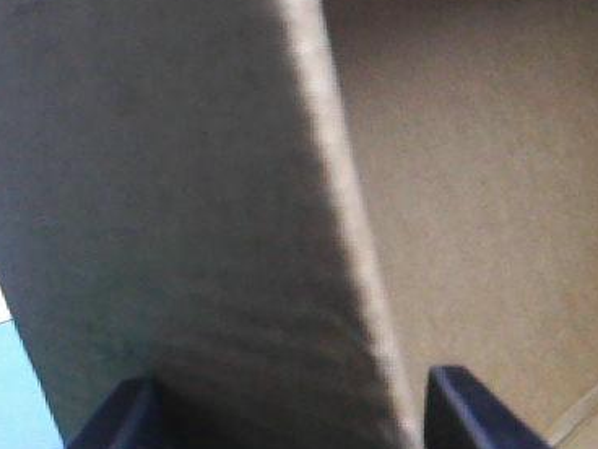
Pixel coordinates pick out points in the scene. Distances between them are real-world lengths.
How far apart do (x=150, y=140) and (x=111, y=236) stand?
2.3cm

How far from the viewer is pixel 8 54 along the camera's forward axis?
11.5 cm

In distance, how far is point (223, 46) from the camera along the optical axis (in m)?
0.082

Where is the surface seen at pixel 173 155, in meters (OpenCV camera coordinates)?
(-0.015, -0.008, 0.095)

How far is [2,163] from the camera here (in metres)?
0.132

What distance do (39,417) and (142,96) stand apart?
47.4cm

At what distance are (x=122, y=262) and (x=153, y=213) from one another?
0.050 feet

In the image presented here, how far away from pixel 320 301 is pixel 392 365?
1.0 centimetres

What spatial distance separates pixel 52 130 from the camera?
4.53 inches

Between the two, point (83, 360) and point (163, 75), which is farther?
point (83, 360)

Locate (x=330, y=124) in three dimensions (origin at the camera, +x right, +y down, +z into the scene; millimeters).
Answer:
(3, -10, 78)

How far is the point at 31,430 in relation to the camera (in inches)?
20.21

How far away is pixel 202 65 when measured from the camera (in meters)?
0.086

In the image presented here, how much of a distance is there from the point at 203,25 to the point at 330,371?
40 millimetres

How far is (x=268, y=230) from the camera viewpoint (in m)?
0.088

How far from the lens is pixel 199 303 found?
0.342 feet

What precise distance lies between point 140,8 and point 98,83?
15 mm

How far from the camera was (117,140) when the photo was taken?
103 mm

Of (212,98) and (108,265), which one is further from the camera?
(108,265)

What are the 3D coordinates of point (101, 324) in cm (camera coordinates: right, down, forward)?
(-3.2, 1.6, 12.9)

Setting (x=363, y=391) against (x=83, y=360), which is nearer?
(x=363, y=391)
